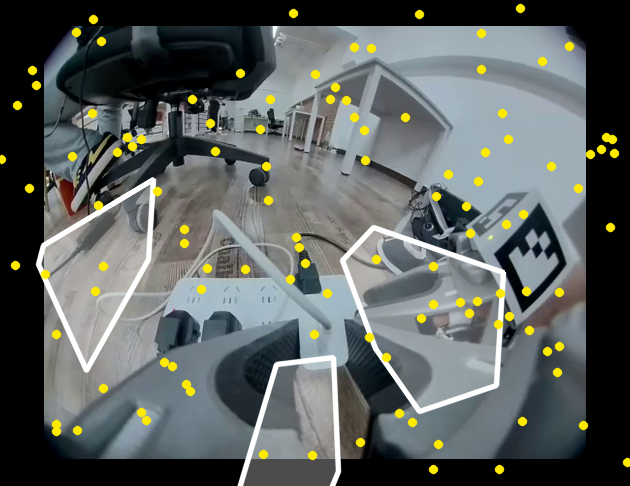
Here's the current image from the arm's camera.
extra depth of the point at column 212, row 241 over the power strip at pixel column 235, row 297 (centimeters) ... 10.0
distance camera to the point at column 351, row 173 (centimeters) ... 102.4
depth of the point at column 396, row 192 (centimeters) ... 92.1
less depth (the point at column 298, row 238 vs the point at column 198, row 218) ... point at column 298, row 238
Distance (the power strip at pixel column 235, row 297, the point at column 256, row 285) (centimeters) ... 2.8
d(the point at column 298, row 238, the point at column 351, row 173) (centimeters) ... 97.5
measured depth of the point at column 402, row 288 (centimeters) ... 16.4
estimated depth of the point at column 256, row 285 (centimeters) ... 16.1
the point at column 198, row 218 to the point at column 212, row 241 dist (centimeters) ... 10.4
